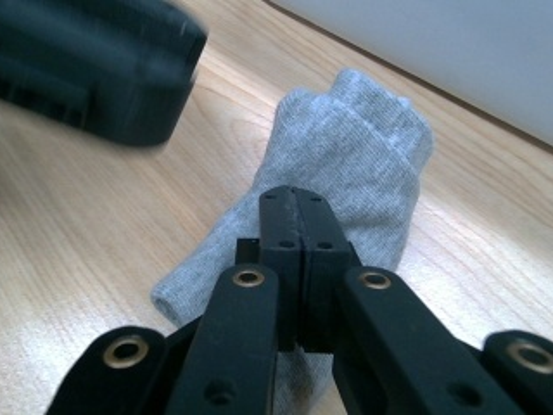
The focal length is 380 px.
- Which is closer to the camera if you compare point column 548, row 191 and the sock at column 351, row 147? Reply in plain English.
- Point column 548, row 191 and the sock at column 351, row 147 differ in depth, and the closer of them is the sock at column 351, row 147.
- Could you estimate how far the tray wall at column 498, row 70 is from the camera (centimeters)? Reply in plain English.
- From the viewpoint of this photo, the tray wall at column 498, row 70 is 13.7 cm away.
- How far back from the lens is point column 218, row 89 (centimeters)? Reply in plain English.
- The depth of point column 218, row 89 is 16.8 cm.
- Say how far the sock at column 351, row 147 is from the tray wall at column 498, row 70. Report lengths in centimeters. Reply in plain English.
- The distance from the sock at column 351, row 147 to the tray wall at column 498, row 70 is 8.2 cm.
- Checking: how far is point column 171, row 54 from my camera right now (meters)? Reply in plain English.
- Measured from the camera, point column 171, row 54 is 0.098 m away.
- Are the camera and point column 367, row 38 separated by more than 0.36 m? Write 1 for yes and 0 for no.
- 0
